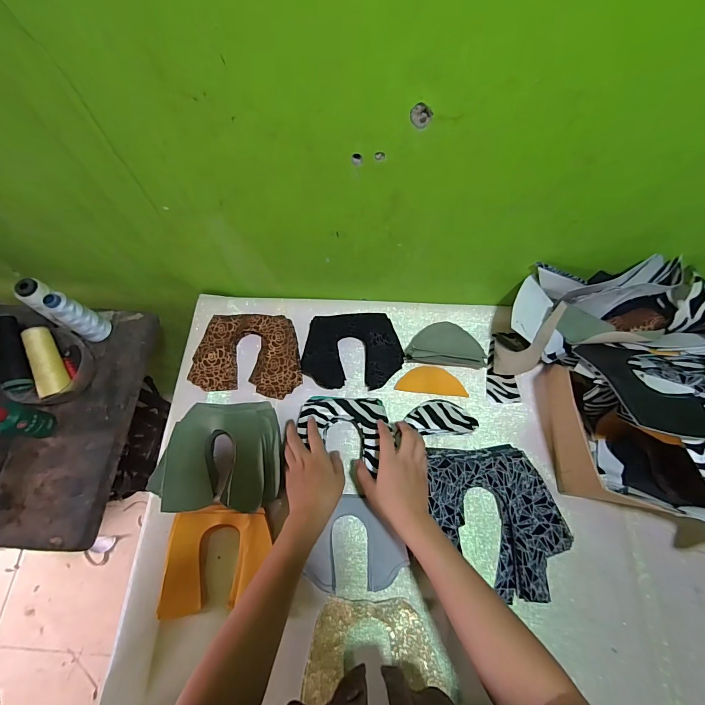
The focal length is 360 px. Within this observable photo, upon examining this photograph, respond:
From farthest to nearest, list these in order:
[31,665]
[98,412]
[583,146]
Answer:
[31,665] → [98,412] → [583,146]

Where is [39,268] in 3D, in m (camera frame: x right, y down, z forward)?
(-0.551, -0.148, 0.631)

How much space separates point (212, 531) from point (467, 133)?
1.912 feet

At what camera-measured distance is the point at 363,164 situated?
394 mm

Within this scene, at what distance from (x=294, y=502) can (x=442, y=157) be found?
0.434 metres

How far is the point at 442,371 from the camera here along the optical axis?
58.3cm

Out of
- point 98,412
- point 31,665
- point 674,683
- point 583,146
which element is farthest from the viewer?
point 31,665

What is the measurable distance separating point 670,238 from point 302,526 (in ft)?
2.087

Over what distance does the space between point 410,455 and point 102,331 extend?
563 millimetres

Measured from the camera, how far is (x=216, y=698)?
0.309m

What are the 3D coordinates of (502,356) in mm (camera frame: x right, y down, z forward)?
(239, 7, 571)

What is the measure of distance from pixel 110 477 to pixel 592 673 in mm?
716

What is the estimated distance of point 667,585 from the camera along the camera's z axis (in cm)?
46.9

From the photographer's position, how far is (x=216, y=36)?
294 millimetres

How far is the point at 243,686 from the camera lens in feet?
1.060

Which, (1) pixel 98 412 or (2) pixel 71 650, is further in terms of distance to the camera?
(2) pixel 71 650

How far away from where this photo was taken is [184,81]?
0.326 metres

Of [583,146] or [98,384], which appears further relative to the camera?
[98,384]

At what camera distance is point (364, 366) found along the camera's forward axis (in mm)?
603

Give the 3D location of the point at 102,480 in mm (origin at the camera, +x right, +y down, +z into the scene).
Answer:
(-388, 199, 556)

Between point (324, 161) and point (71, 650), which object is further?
point (71, 650)

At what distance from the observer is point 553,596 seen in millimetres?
479

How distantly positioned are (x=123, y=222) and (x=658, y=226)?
2.454 feet
